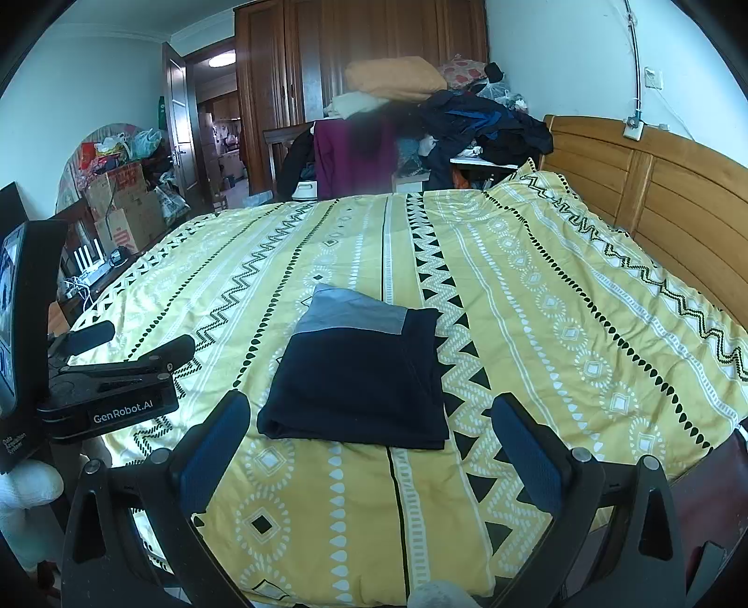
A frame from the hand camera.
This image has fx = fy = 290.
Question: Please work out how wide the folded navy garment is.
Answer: Approx. 0.261 metres.

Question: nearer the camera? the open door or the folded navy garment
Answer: The folded navy garment.

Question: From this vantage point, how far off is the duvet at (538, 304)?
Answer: Approx. 0.539 metres.

